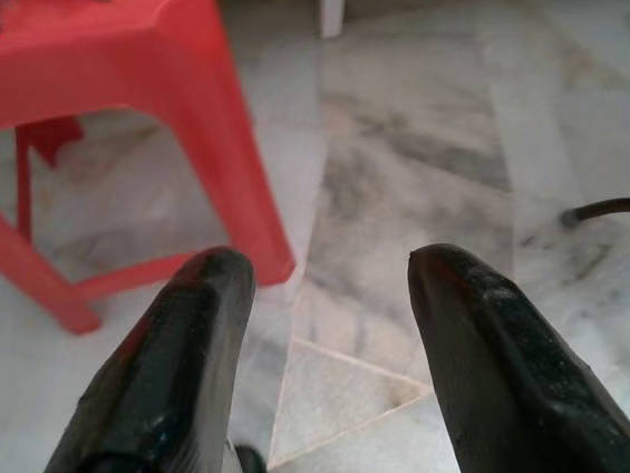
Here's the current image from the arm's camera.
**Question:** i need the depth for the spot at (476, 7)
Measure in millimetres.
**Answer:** Approximately 912mm.

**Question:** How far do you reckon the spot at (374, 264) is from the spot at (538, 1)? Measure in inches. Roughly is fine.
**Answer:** Approximately 27in.

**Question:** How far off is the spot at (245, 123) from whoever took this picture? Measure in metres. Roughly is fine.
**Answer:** Approximately 0.40m.

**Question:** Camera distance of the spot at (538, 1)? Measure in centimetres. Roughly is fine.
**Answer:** Approximately 92cm.

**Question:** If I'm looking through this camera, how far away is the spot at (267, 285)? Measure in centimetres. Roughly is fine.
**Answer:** Approximately 66cm.

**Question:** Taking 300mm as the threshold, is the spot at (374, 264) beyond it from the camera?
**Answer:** Yes.

